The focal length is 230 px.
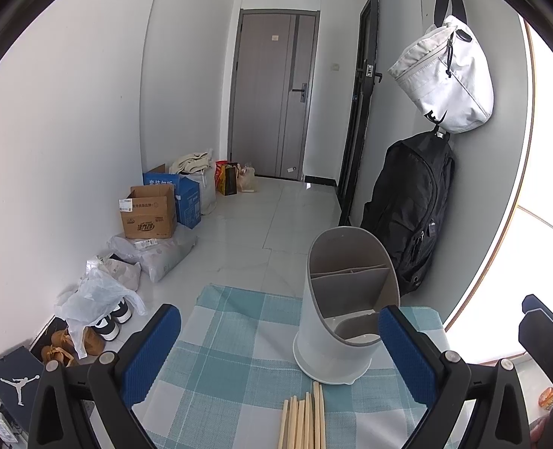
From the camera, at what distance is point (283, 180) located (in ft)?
8.356

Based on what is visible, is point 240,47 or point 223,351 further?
point 240,47

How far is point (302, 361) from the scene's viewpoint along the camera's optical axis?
25.9 cm

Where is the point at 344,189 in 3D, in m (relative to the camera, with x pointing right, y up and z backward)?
(0.669, 0.354, -2.226)

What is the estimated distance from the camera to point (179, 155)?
1.610 meters

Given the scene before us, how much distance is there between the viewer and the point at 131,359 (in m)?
0.060

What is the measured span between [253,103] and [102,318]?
2355 mm

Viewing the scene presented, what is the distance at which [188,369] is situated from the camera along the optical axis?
9.63 inches

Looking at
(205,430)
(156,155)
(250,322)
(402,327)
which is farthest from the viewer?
(156,155)

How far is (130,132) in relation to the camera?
0.973m

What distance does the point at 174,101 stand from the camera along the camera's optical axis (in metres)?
1.348

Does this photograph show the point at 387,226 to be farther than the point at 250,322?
Yes

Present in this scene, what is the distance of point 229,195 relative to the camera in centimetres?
195.3

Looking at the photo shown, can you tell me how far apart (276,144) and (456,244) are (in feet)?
7.427

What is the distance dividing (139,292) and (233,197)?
1.225 metres

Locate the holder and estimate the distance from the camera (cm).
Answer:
(344, 309), 26.1 cm

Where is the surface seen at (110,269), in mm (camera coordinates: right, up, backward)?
(-726, -181, -811)

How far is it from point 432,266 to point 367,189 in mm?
811

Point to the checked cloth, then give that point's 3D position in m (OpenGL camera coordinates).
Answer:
(218, 362), at (-0.078, -0.183, -0.264)
